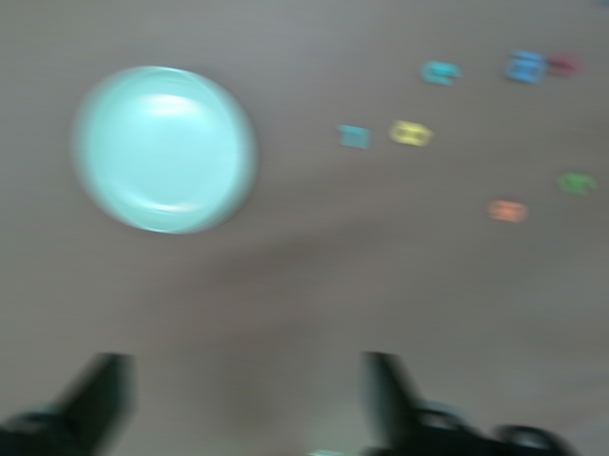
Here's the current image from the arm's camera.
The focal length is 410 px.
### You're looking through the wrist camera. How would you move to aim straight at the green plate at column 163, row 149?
left: 128 mm, up: 102 mm

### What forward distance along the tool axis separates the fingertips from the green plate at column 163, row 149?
351 mm

